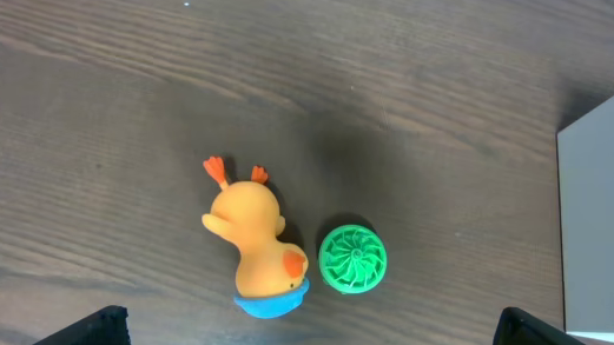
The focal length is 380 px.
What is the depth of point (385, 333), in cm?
29.7
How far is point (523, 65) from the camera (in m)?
0.394
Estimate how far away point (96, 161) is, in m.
0.322
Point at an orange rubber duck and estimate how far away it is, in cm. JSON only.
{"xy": [245, 220], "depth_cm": 27.1}
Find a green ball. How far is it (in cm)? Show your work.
Position in the image: (352, 249)
Edges: (319, 259), (387, 259)
Size in the image = 387 - 319 = 68 px
Real size ≈ 5.1 cm
Depth = focal length × real size / size in the image = 380 × 5.1 / 68 = 28.5 cm
